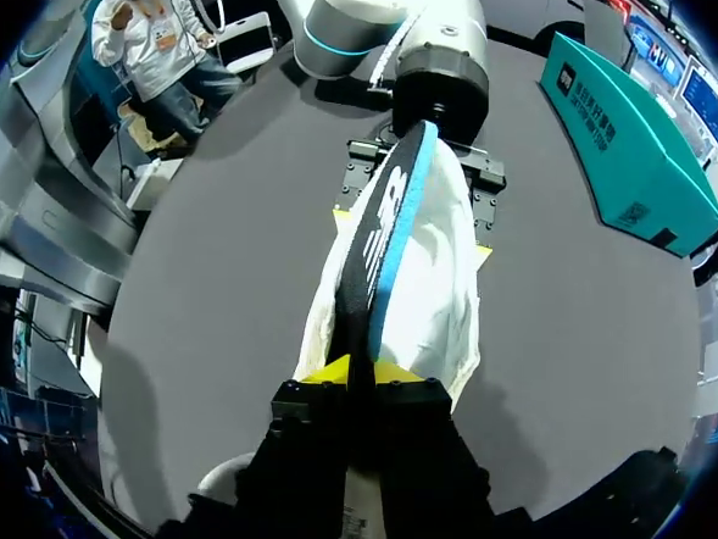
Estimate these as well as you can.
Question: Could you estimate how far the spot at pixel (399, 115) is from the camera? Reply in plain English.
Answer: About 6.5 inches from the camera.

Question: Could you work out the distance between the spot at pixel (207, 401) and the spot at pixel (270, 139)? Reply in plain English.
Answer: Somewhere around 12.7 inches.

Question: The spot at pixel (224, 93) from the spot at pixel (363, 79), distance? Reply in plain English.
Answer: Estimated: 40.5 inches.

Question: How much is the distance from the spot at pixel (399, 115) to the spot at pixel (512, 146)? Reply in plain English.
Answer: That's roughly 8.1 inches.

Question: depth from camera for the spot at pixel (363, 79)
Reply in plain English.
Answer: Its depth is about 13.7 inches.

